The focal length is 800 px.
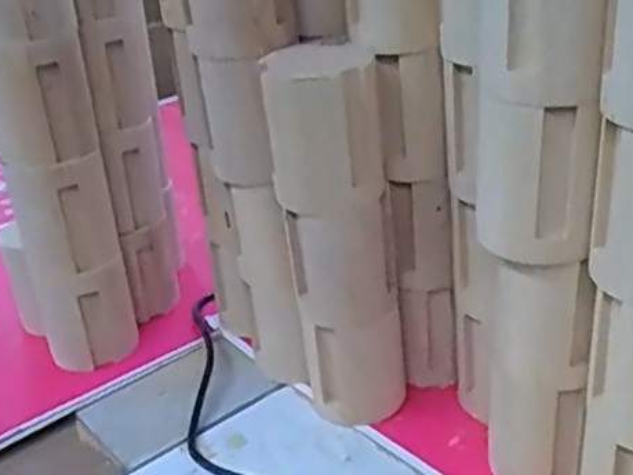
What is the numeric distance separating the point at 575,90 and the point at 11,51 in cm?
45.8

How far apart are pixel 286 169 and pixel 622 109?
0.817 ft

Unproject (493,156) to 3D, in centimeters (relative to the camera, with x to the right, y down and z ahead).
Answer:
(10.6, -4.8, 47.1)

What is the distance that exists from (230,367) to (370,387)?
14.7 centimetres

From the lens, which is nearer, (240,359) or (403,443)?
(403,443)

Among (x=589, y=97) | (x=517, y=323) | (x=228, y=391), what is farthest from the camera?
(x=228, y=391)

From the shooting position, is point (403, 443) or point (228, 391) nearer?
point (403, 443)

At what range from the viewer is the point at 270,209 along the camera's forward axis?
615mm

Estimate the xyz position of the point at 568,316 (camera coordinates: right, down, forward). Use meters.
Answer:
(0.158, 0.050, 0.492)

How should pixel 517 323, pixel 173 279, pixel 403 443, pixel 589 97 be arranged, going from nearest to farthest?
1. pixel 589 97
2. pixel 517 323
3. pixel 403 443
4. pixel 173 279

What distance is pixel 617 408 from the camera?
47.1 cm

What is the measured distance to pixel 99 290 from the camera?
716 mm

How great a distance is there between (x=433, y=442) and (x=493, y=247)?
202 mm

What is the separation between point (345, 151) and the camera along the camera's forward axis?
0.538 metres

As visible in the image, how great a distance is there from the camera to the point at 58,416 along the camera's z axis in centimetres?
69.3

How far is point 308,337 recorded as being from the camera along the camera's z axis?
64.5cm

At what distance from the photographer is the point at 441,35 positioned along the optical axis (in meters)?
0.535

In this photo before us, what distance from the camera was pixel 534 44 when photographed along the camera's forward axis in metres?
0.419

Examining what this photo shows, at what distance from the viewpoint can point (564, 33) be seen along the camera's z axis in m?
0.410

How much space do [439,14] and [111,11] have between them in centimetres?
32.5

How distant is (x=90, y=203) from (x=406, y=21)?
332mm

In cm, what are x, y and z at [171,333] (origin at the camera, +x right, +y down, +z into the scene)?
(-14.2, 9.4, 79.2)

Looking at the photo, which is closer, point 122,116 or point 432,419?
point 432,419
